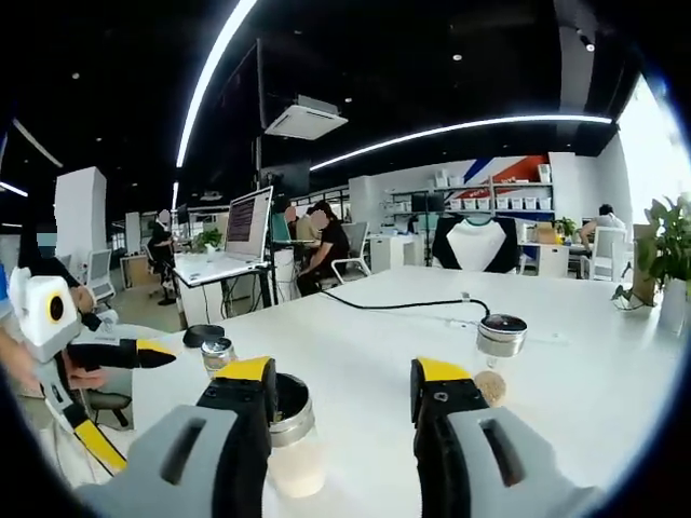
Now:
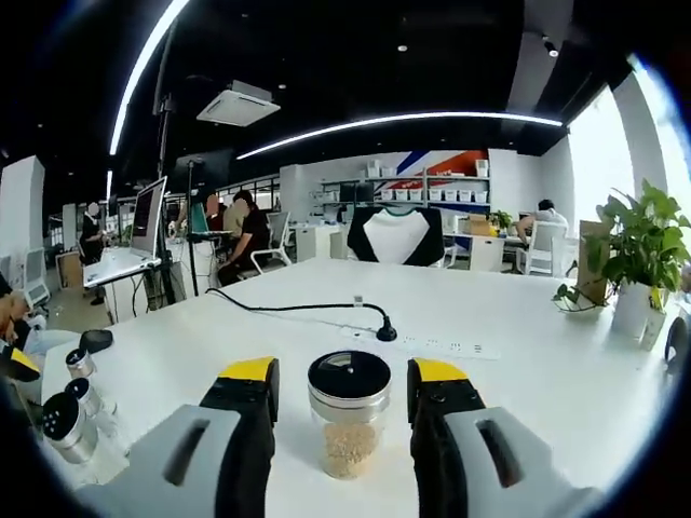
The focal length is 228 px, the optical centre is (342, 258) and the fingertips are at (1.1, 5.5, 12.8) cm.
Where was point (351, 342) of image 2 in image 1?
[460, 333]
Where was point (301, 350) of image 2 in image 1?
[417, 341]
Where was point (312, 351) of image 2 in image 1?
[426, 342]
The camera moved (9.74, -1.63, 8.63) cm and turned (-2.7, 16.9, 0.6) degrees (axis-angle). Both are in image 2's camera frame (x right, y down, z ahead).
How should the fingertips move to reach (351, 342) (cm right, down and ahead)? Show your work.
Same point in image 1: (460, 333)
Lens distortion: too large to triangulate
Depth ≈ 37.2 cm
Right of the camera ≈ 1.5 cm
Down from the camera ≈ 14.5 cm
From the fingertips = (right, down, depth) - fingertips = (1.5, 14.5, 37.2) - (1.1, 5.5, 12.8) = (0.4, 9.0, 24.4) cm
Between the fingers? no
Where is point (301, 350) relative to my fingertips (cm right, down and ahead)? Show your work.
Same point in image 1: (417, 341)
Lens distortion: too large to triangulate
Depth ≈ 34.7 cm
Right of the camera ≈ -6.6 cm
Down from the camera ≈ 15.1 cm
From the fingertips = (right, down, depth) - fingertips = (-6.6, 15.1, 34.7) - (1.1, 5.5, 12.8) = (-7.7, 9.6, 21.9) cm
Between the fingers? no
